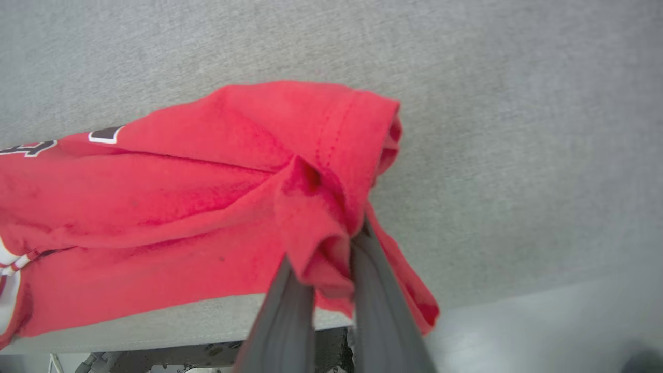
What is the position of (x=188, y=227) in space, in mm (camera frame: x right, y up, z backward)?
(-77, -24, -137)

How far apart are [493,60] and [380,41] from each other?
62 millimetres

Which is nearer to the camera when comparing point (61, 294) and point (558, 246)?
point (558, 246)

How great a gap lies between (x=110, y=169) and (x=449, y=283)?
8.28 inches

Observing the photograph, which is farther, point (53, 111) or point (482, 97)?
point (53, 111)

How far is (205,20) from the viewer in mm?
156

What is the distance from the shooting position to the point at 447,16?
0.451ft

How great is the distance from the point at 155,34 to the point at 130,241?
13.2cm

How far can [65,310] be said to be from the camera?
0.17 metres

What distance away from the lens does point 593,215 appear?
136 millimetres

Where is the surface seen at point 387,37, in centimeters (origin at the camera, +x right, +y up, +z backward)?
(3.2, 8.2, -14.2)

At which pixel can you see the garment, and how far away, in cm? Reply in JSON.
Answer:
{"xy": [182, 207], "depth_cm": 14.2}

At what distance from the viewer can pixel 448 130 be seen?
0.14 m

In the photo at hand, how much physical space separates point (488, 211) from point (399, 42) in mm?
108

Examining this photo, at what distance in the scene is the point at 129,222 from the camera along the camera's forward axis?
148mm

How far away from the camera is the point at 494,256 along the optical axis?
0.14 metres

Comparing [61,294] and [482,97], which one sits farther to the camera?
[61,294]

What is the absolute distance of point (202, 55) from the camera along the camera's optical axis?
6.16 inches
